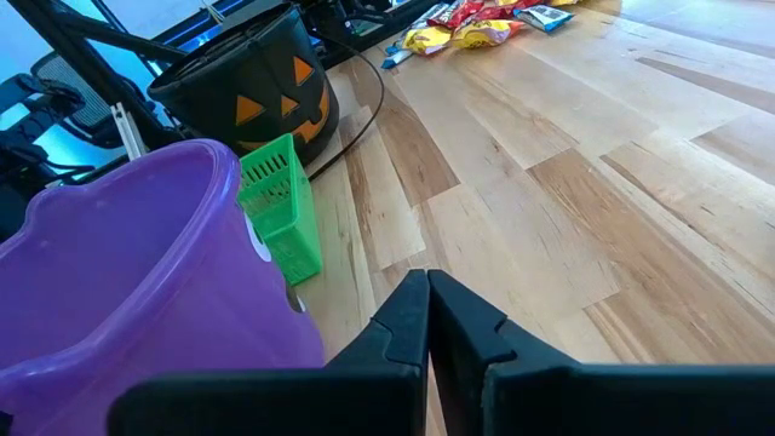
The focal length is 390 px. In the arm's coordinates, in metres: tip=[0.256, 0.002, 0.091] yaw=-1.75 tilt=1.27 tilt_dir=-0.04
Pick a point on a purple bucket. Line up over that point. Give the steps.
Purple bucket: pixel (136, 328)
Where the gripper would land: (514, 431)
Gap right in the picture ≈ -0.080 m
Gap up in the picture ≈ -0.007 m, after correcting for the viewing angle (in raw pixels, the point is above the landing spot)
Picture right, in the arm's axes = (cos(yaw), sin(yaw)) = (cos(-1.75), sin(-1.75)) = (-0.178, -0.984)
Picture up, in the arm's axes = (-sin(yaw), cos(yaw)) = (0.984, -0.178)
Move = gap right × picture right + gap up × picture up = -0.080 × (-0.178, -0.984) + (-0.007) × (0.984, -0.178) = (0.007, 0.080) m
New position = tip + move = (0.256, 0.002) + (0.007, 0.080) = (0.263, 0.082) m
Length of the move = √(0.007² + 0.080²) = 0.080 m
Lined up already (within 0.02 m)? 0.080 ≥ 0.02, so no
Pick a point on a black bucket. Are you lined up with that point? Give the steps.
Black bucket: pixel (246, 90)
Where the gripper would land: (514, 431)
Gap right in the picture ≈ -0.156 m
Gap up in the picture ≈ 0.276 m
Picture right, in the arm's axes = (cos(yaw), sin(yaw)) = (cos(-1.75), sin(-1.75)) = (-0.178, -0.984)
Picture up, in the arm's axes = (-sin(yaw), cos(yaw)) = (0.984, -0.178)
Move = gap right × picture right + gap up × picture up = -0.156 × (-0.178, -0.984) + 0.276 × (0.984, -0.178) = (0.299, 0.104) m
New position = tip + move = (0.256, 0.002) + (0.299, 0.104) = (0.555, 0.106) m
Length of the move = √(0.299² + 0.104²) = 0.317 m
Lined up (within 0.02 m)? 0.317 ≥ 0.02, so no
